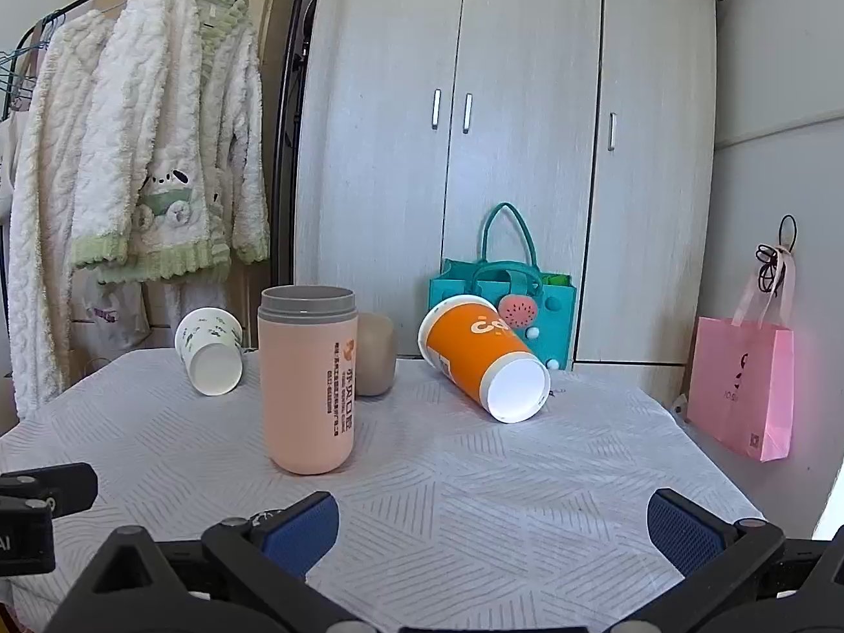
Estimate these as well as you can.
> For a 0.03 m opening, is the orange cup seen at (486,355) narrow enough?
Nope
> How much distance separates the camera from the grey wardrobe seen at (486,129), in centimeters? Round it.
101
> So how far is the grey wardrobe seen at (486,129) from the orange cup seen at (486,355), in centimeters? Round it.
83
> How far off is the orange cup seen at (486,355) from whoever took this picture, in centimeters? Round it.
40
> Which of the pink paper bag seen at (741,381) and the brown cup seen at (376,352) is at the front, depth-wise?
brown cup
